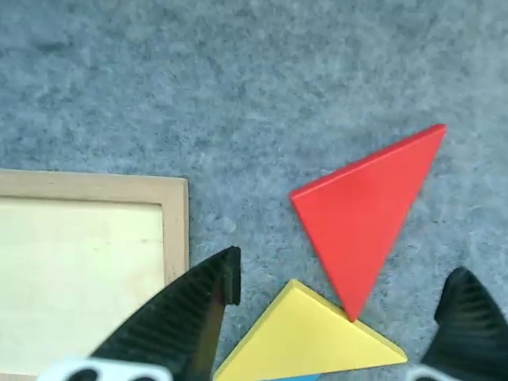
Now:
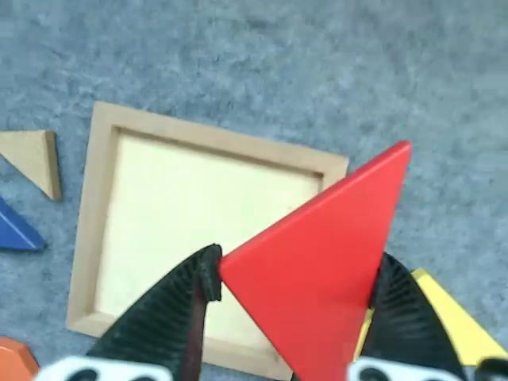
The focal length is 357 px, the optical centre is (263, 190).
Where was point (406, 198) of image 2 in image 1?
[263, 208]
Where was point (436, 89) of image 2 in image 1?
[265, 85]
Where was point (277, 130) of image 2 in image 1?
[110, 161]
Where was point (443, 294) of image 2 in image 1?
[318, 304]
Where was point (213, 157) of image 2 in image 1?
[49, 202]
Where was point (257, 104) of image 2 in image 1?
[80, 137]
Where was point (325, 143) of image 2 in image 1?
[163, 165]
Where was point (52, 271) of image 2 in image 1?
out of view
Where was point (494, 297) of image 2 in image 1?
[380, 294]
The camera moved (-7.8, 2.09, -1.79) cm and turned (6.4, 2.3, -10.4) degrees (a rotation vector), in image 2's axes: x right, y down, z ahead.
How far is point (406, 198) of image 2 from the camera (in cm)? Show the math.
Same point in image 1: (263, 208)
Lens distortion: small
With the camera's turn undone = (263, 208) rotated by (-6.4, -2.3, 10.4) degrees = (242, 247)
Parallax in x = 242 - 406 = -164 px
Pixels from centre = 242 - 263 = -21 px
Depth = (focal length * move right - pixels from centre * move ahead) / parallax = (357 * (-7.8) - (-21) * (-1.79)) / (-164) = (-2784.6 - 37.59) / (-164) = -2822.19 / (-164) = 17.2 cm
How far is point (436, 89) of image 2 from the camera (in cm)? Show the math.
Same point in image 1: (265, 85)
Lens distortion: small
With the camera's turn undone = (265, 85) rotated by (-6.4, -2.3, 10.4) degrees = (266, 128)
Parallax in x = 266 - 436 = -170 px
Pixels from centre = 266 - 263 = 3 px
Depth = (focal length * move right - pixels from centre * move ahead) / parallax = (357 * (-7.8) - 3 * (-1.79)) / (-170) = (-2784.6 - (-5.37)) / (-170) = -2779.23 / (-170) = 16.3 cm
